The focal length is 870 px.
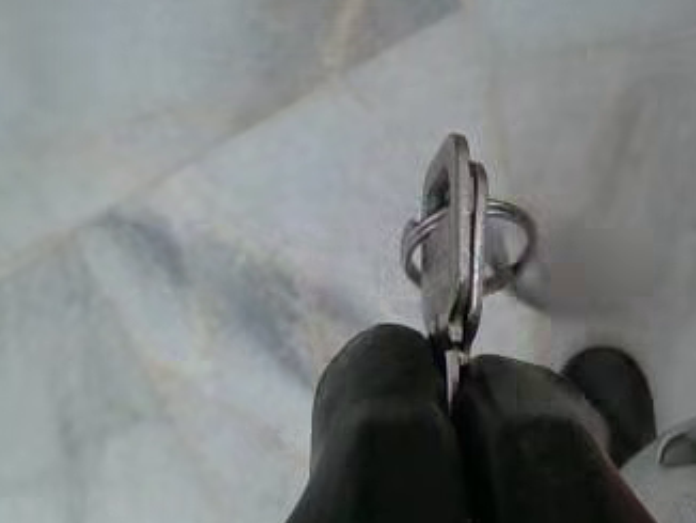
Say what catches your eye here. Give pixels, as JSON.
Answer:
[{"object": "ring", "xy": [453, 233]}]

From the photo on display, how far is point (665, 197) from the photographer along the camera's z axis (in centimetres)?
62.2

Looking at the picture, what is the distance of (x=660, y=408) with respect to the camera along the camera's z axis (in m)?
0.613

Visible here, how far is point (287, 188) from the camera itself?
67.6cm

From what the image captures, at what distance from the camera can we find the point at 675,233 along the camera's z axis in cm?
61.9

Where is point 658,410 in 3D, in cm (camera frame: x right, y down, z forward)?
(22.6, 10.9, 61.4)

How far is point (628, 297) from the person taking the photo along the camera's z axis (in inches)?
24.49

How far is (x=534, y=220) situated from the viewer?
0.639 meters

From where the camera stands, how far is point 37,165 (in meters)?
0.718

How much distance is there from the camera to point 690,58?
623 mm

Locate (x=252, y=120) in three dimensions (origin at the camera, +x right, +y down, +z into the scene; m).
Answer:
(-0.073, -0.108, 0.683)

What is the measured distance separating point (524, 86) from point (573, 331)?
7.27 inches

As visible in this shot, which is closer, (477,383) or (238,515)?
(477,383)

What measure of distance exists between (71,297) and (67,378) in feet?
0.216

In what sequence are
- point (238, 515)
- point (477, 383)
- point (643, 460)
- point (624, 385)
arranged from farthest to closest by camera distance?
point (238, 515) > point (624, 385) > point (643, 460) > point (477, 383)

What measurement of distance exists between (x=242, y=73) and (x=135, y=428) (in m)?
0.292

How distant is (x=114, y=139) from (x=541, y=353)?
37.4 cm

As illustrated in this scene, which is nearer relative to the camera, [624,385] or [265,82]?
[624,385]
